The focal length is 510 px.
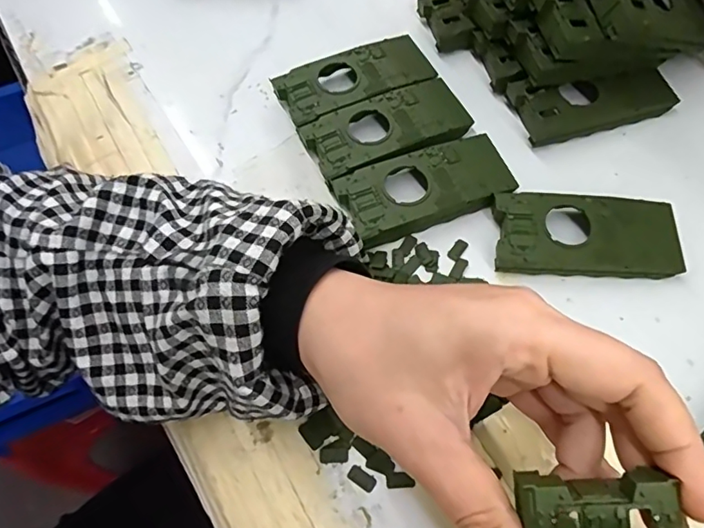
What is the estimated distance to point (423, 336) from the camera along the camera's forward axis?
159mm

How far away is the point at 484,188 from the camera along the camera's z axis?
0.298m

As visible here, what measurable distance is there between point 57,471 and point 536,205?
69.5cm

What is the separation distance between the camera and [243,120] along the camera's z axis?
0.356 metres

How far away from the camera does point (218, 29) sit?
39.2 cm

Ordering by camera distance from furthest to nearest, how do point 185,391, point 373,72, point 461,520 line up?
point 373,72 > point 185,391 > point 461,520

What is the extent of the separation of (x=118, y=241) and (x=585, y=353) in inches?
7.65

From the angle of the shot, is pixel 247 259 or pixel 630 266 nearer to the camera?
pixel 247 259

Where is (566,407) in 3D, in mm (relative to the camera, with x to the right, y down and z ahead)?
(78, 52, 179)

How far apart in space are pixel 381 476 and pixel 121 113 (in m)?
0.293

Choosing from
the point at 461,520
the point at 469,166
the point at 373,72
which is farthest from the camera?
the point at 373,72

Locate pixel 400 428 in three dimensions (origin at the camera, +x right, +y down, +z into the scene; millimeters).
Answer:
(16, 52, 159)

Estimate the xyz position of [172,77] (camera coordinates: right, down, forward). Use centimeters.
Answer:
(-12.9, -13.6, 38.1)

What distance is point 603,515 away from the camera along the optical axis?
142mm

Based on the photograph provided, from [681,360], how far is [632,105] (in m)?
0.167

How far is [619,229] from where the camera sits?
27.7cm

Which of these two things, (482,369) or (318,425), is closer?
(482,369)

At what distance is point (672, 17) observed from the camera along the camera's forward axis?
11.38 inches

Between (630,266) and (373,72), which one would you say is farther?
(373,72)

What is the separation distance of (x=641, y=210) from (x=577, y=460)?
0.173 metres

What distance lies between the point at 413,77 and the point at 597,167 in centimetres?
13.5

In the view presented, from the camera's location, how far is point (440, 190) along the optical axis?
0.296 metres

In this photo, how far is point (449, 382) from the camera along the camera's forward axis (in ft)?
0.524
